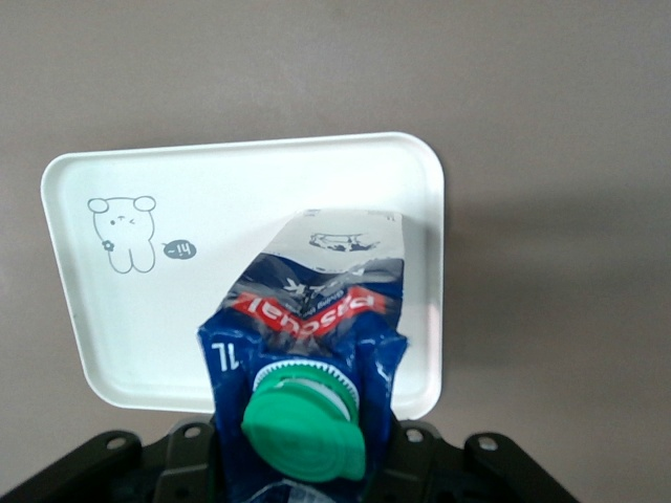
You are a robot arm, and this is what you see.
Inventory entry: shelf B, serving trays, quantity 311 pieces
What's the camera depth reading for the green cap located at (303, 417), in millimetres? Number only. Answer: 99
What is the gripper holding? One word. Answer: Package
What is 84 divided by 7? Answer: It's 12.
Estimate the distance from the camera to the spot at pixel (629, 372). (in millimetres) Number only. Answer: 294
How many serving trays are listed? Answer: The entry lists 311 pieces.
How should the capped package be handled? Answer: Grip it gently and keep it upright so it isn't crushed or spilled.
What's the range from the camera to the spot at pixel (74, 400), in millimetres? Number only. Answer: 377
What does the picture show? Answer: A gripper holds a blue and white package with a green cap over a white tray with a cartoon drawing, on a plain grey-brown surface.
